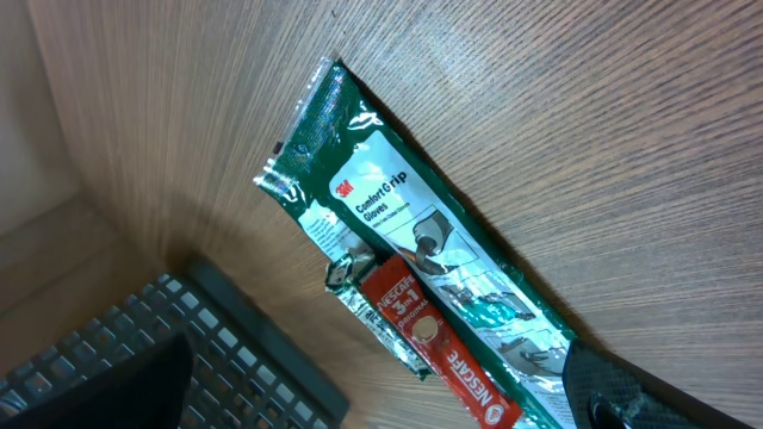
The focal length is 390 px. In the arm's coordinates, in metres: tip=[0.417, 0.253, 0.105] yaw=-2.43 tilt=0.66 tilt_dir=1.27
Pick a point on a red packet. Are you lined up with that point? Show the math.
Red packet: at (390, 287)
Spot straight below the gripper: (526, 141)
Error right in the picture: about -0.048 m
Error up in the picture: about -0.108 m
Picture right, in the arm's axes = (cos(yaw), sin(yaw)) = (cos(-2.43), sin(-2.43)) = (-0.757, -0.653)
Picture up, in the arm's axes = (-sin(yaw), cos(yaw)) = (0.653, -0.757)
Move = error right * picture right + error up * picture up = -0.048 * (-0.757, -0.653) + (-0.108) * (0.653, -0.757) = (-0.034, 0.113) m
Goal = tip + move = (0.417, 0.253) + (-0.034, 0.113) = (0.383, 0.366) m
Length of the move = sqrt((-0.034)^2 + 0.113^2) = 0.118 m
Lined up (within 0.02 m)? 0.118 >= 0.02, so no
